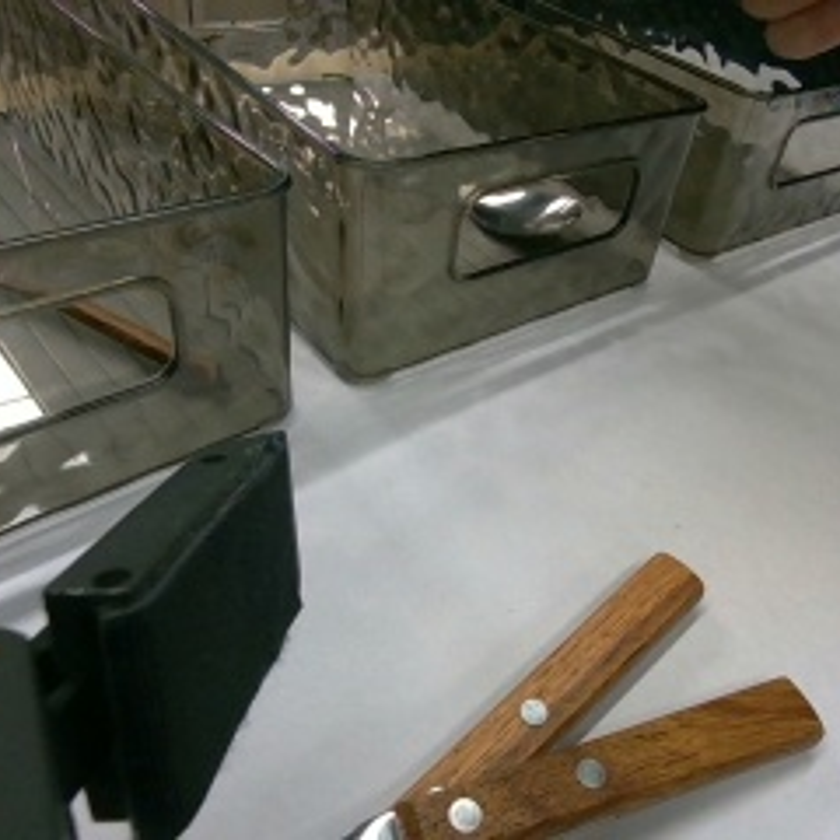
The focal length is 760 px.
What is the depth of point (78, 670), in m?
0.064
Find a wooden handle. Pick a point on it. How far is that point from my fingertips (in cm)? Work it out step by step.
Where the fingertips would meet: at (585, 471), depth: about 11.4 cm
Wooden handle: at (628, 624), depth: about 18.3 cm
Forward = object depth - fingertip depth = 18.3 - 11.4 = 6.9 cm
Right of the fingertips: about 1.6 cm
Down from the fingertips: about 4.2 cm
Total distance = sqrt(forward^2 + right^2 + down^2) = sqrt(6.9^2 + 1.6^2 + 4.2^2) = 8.2 cm
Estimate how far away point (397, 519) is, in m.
0.210
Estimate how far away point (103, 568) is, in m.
0.066
